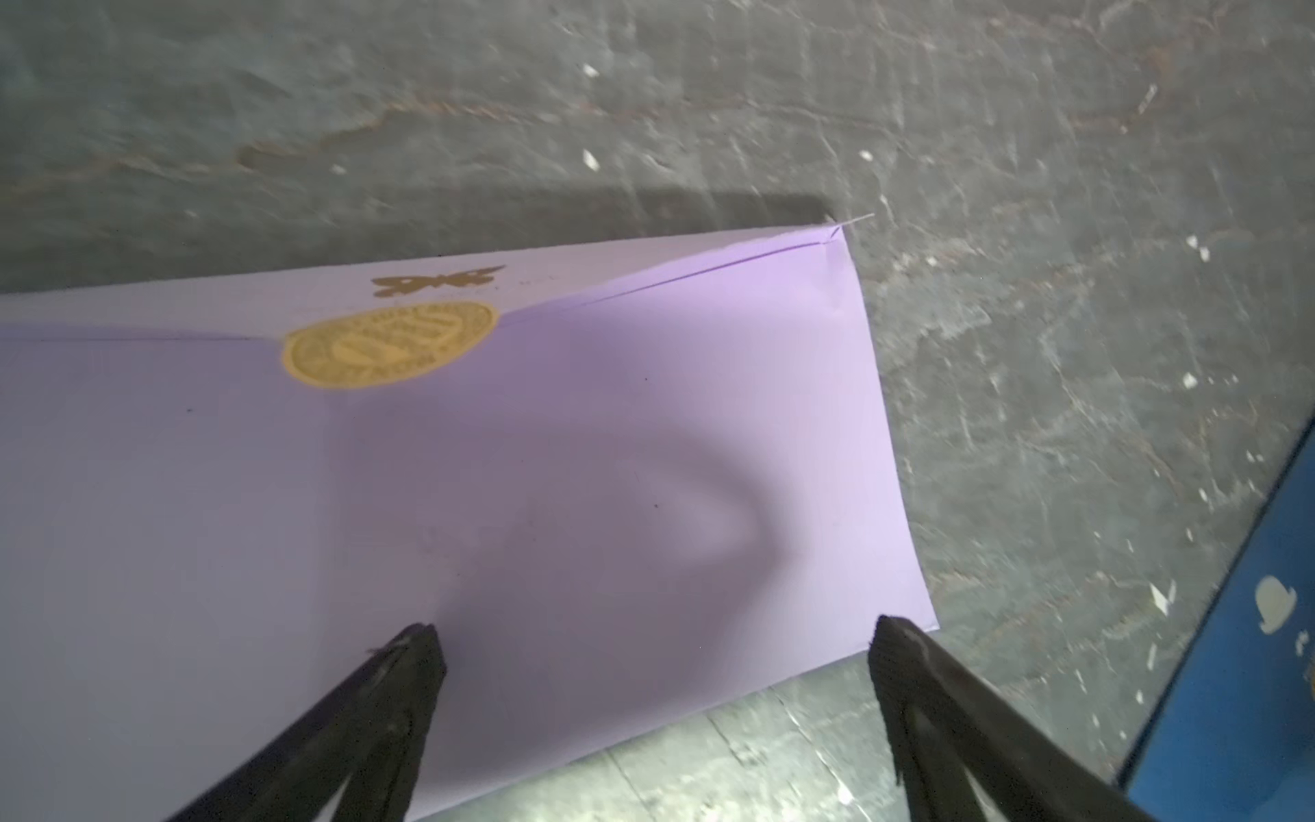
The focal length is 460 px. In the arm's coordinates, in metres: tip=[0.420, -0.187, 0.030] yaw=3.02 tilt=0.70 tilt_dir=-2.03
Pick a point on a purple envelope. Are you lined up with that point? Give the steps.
Purple envelope: at (570, 463)
Where the gripper would land if it went straight down: (644, 636)
Gap right in the image ≈ -0.018 m
Gap up in the image ≈ 0.037 m
Image right, in the arm's axes = (cos(yaw), sin(yaw)) = (cos(3.02), sin(3.02)) = (-0.993, 0.121)
Image up, in the arm's axes = (-sin(yaw), cos(yaw)) = (-0.121, -0.993)
Move = gap right × image right + gap up × image up = -0.018 × (-0.993, 0.121) + 0.037 × (-0.121, -0.993) = (0.013, -0.039) m
New position = tip + move = (0.420, -0.187) + (0.013, -0.039) = (0.433, -0.226) m
Length of the move = √(0.013² + (-0.039)²) = 0.041 m
Lined up (within 0.02 m)? 0.041 ≥ 0.02, so no
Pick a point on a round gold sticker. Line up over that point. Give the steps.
Round gold sticker: at (389, 342)
Where the gripper would land if it went straight down: (644, 636)
Gap right in the image ≈ -0.058 m
Gap up in the image ≈ 0.061 m
Image right, in the arm's axes = (cos(yaw), sin(yaw)) = (cos(3.02), sin(3.02)) = (-0.993, 0.121)
Image up, in the arm's axes = (-sin(yaw), cos(yaw)) = (-0.121, -0.993)
Move = gap right × image right + gap up × image up = -0.058 × (-0.993, 0.121) + 0.061 × (-0.121, -0.993) = (0.050, -0.068) m
New position = tip + move = (0.420, -0.187) + (0.050, -0.068) = (0.470, -0.255) m
Length of the move = √(0.050² + (-0.068)²) = 0.084 m
Lined up to begin with (within 0.02 m)? 0.084 ≥ 0.02, so no
